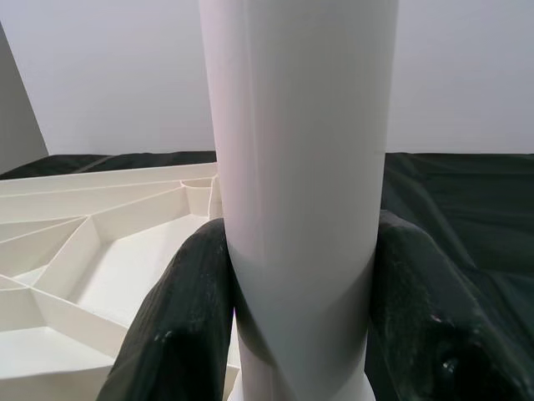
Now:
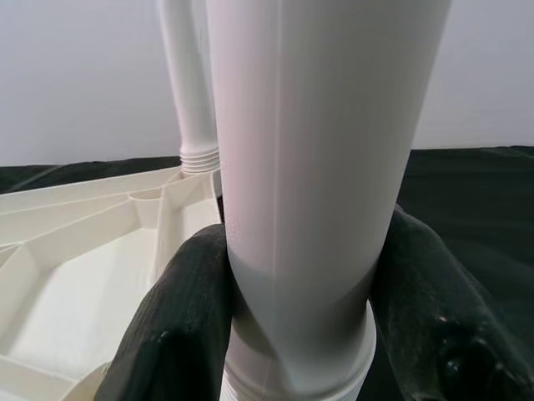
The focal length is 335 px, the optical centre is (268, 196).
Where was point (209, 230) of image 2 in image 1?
on the gripper
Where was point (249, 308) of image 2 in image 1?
on the gripper
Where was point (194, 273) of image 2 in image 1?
on the gripper
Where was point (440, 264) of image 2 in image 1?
on the gripper
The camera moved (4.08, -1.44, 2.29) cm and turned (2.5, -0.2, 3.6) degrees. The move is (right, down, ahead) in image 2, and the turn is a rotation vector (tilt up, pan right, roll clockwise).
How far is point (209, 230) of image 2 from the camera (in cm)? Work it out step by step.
Same point in image 1: it moves with the camera, so can't triangulate
Depth by eye ≈ 7.8 cm
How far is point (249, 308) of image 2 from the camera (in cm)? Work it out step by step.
Same point in image 1: it moves with the camera, so can't triangulate
Depth by eye ≈ 7.2 cm
